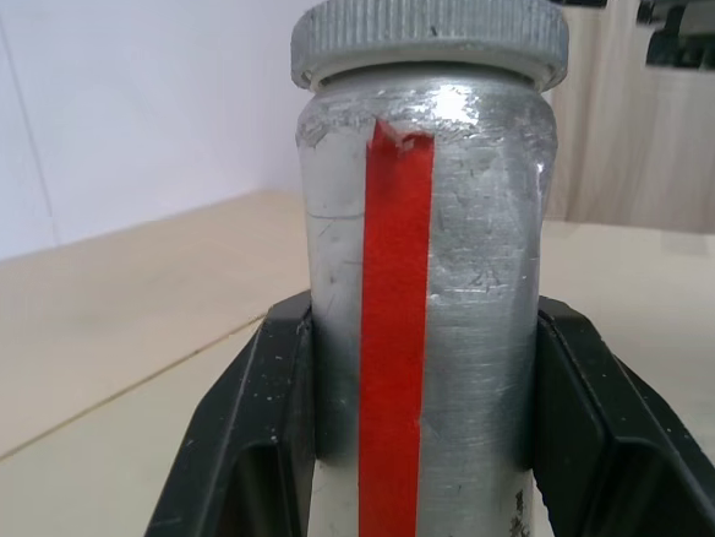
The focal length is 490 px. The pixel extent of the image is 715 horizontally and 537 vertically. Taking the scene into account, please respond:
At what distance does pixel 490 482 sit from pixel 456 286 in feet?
0.108

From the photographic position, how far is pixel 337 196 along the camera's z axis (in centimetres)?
7.3

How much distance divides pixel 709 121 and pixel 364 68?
3.396 feet

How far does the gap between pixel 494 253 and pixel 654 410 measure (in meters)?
0.030

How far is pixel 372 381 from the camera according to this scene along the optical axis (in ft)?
0.229

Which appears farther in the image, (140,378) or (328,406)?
(140,378)

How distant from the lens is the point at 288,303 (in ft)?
0.281

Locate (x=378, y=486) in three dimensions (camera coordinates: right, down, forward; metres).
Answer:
(0.003, 0.033, 0.073)

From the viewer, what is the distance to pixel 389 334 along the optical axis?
69 millimetres

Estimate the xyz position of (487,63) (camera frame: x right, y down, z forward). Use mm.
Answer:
(18, -29, 68)

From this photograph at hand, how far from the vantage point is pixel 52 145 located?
594 mm

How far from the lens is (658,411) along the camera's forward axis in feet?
0.204

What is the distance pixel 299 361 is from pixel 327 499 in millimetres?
28

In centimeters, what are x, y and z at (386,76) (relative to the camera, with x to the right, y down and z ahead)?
(0.4, -2.7, 6.8)

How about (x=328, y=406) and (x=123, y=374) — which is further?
(x=123, y=374)

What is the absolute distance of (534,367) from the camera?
0.079 m

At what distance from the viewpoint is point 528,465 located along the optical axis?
80mm

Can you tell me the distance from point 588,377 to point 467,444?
0.81 inches

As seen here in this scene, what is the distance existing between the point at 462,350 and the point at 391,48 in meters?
0.043

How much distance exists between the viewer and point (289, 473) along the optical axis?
2.45 inches
